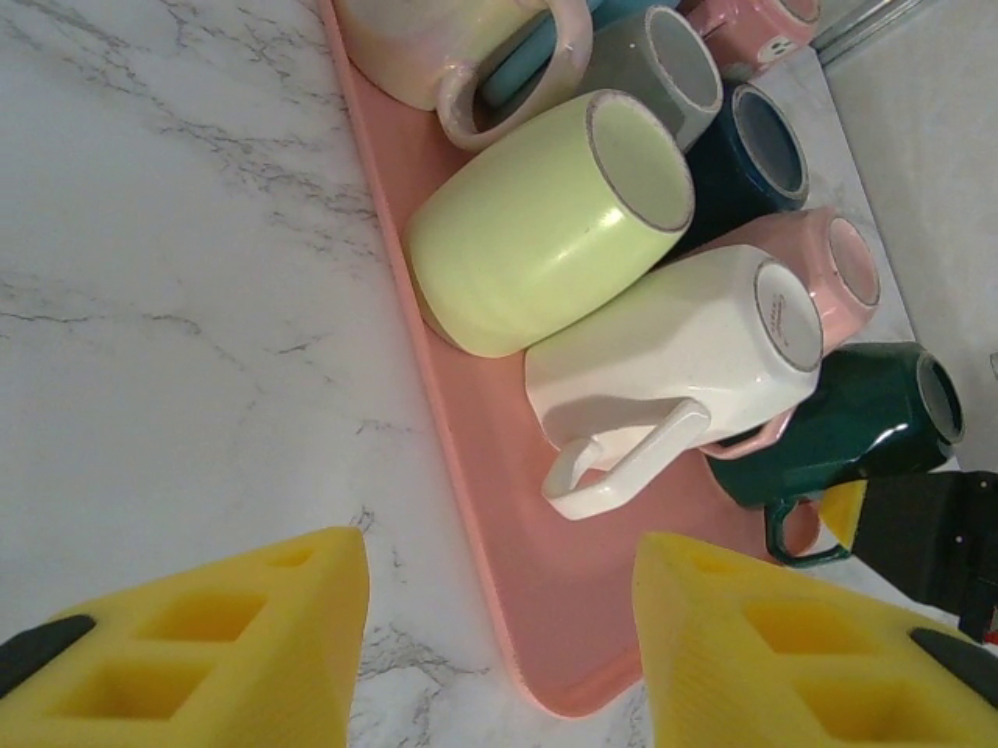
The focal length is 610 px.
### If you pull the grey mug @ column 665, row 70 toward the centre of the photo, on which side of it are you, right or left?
left

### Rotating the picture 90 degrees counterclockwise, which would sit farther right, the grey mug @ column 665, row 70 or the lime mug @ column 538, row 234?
the lime mug

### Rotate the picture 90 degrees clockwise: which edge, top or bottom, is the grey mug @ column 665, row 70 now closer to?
bottom

